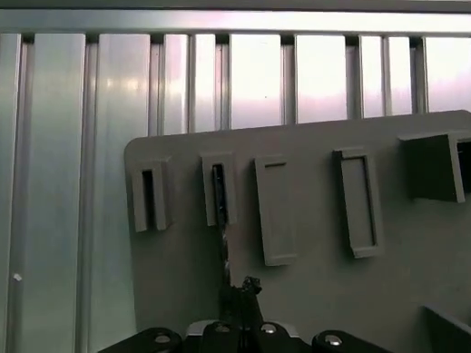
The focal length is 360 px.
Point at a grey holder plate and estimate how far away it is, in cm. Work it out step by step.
Pixel: (350, 255)
Edge pixels: (311, 124), (311, 337)
Span in pixels = 337 - 124 = 213 px
Real span ~ 11.9 cm
Depth = focal length * real span / span in pixels = 360 * 11.9 / 213 = 20.1 cm
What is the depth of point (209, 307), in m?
0.20
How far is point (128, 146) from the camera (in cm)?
20.5
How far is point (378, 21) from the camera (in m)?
0.22
